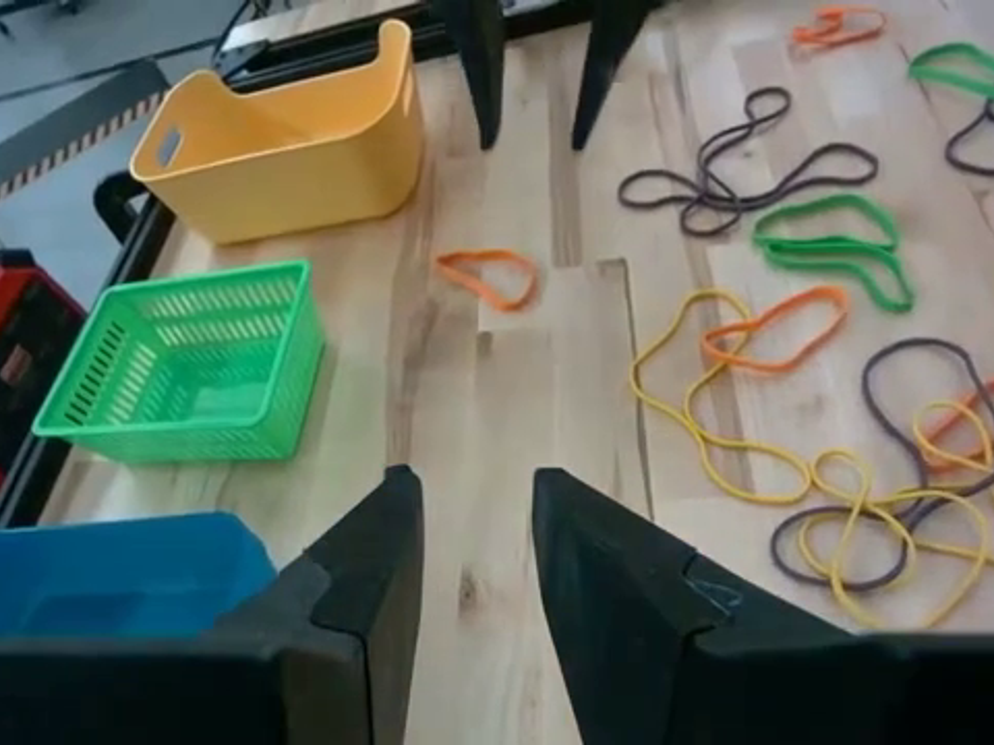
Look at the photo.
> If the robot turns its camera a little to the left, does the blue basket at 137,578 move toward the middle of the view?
Yes.
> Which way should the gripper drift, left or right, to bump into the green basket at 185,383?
Left.
